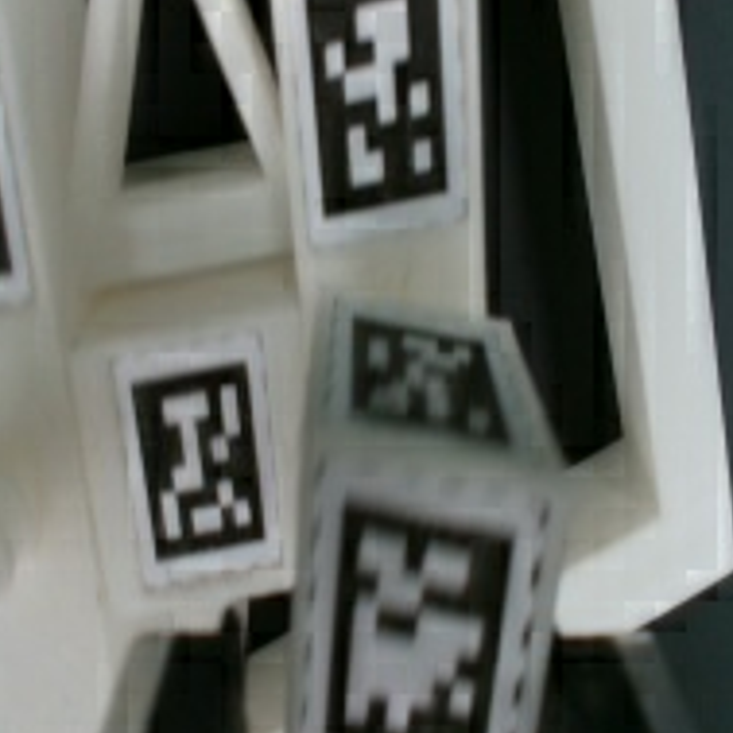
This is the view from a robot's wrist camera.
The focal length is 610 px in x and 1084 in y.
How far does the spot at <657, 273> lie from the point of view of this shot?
about 6.9 inches
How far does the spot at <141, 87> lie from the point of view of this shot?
about 7.5 inches
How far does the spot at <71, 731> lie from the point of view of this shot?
about 4.5 inches
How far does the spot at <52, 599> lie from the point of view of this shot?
about 4.3 inches
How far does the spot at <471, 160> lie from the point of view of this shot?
about 3.8 inches
